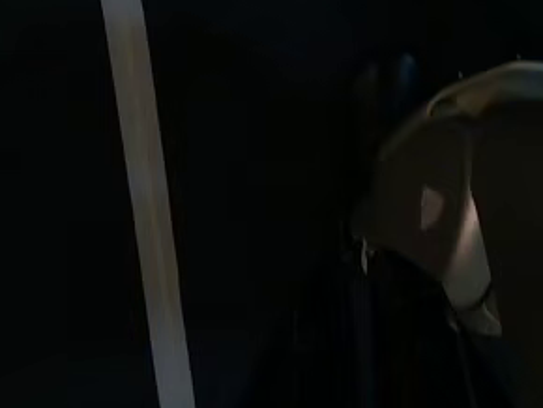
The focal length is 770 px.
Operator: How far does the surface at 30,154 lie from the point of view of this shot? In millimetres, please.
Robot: 612 mm
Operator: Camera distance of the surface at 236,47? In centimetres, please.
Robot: 57.9 cm
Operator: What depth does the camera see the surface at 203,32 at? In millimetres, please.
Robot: 578 mm
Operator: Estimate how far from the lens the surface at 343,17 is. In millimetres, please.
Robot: 564 mm
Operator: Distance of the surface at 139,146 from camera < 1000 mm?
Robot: yes
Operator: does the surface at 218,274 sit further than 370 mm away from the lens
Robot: yes
